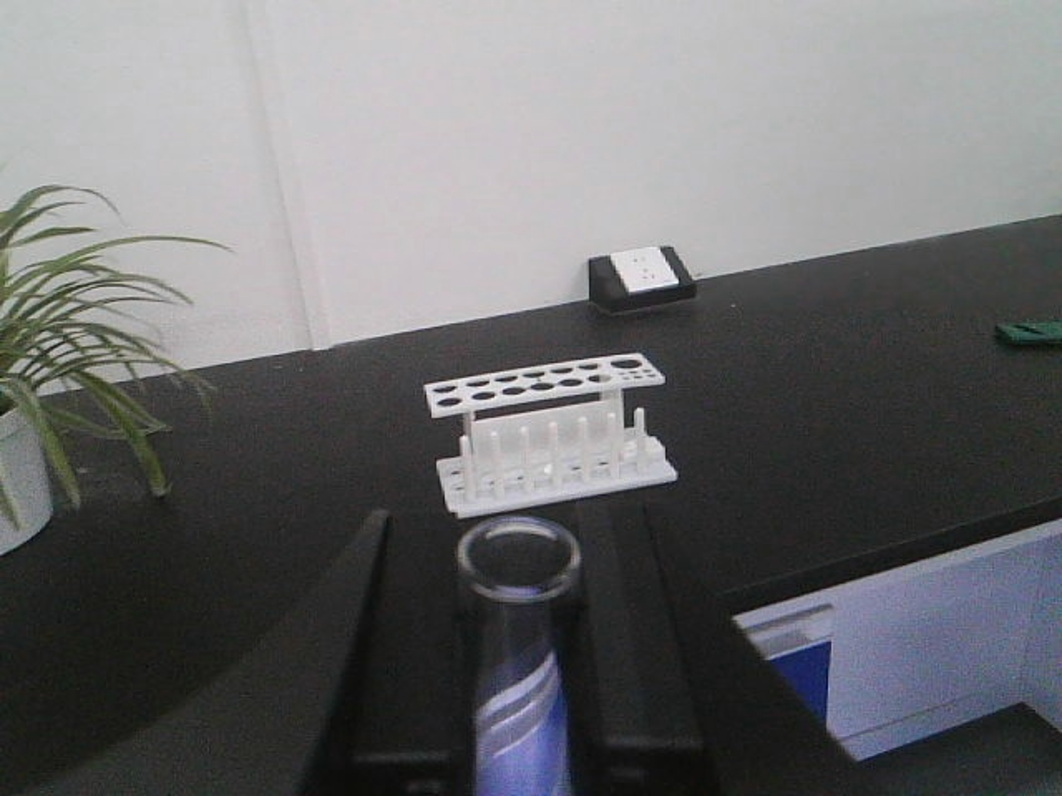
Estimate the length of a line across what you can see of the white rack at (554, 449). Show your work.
Real size ≈ 13.4 cm
Opposite edges: (540, 366), (563, 500)
Size in the image = √((563 - 540)² + (500 - 366)²) = 136 px
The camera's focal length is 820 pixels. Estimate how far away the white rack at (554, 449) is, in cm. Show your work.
Depth = focal length × real size / size in the image = 820 × 13.4 / 136 = 80.8 cm
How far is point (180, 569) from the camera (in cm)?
69.7
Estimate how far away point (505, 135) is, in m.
1.197
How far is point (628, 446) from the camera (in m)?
0.802
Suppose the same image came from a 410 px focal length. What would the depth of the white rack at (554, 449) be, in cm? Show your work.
Depth = focal length × real size / size in the image = 410 × 13.4 / 136 = 40.4 cm
